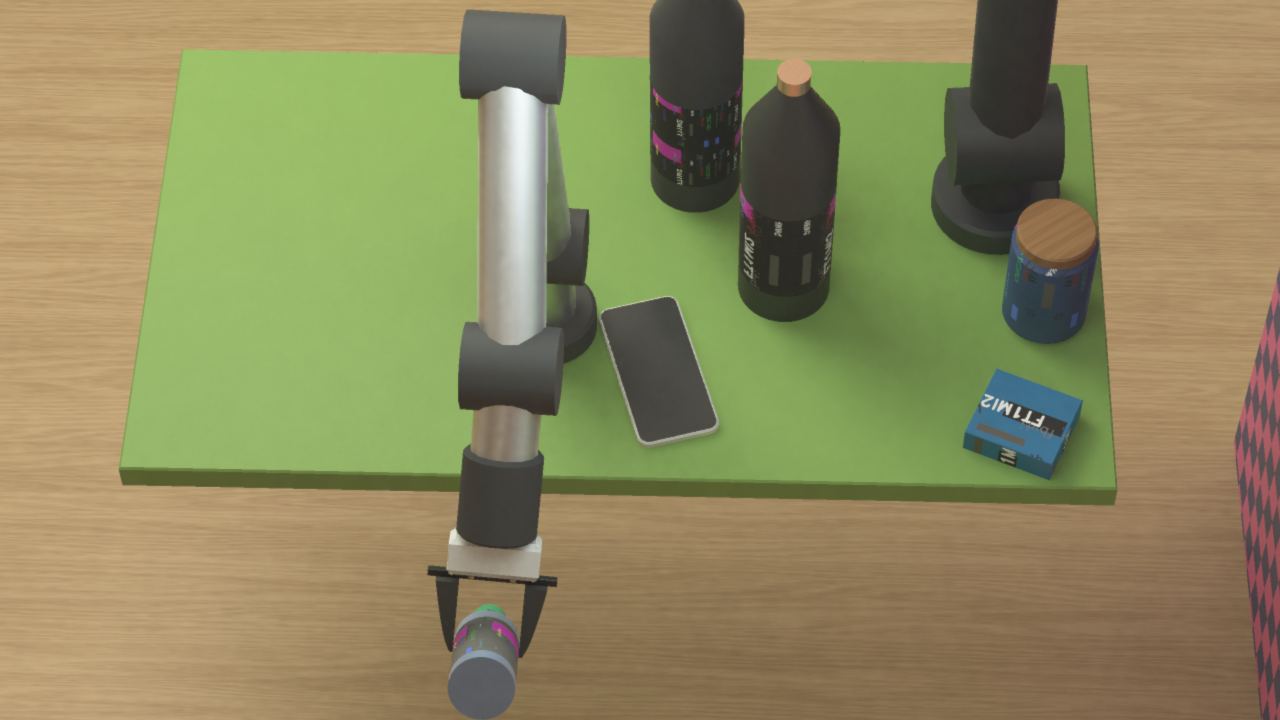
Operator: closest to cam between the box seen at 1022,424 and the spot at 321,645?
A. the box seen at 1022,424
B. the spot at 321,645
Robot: A
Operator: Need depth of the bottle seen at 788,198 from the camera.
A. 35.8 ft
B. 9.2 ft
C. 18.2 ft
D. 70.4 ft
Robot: B
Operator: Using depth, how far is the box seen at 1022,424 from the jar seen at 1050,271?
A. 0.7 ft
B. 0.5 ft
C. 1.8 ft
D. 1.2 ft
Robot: B
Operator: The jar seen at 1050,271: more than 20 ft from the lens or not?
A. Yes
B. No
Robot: B
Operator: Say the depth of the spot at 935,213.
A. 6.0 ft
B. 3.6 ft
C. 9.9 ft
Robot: C
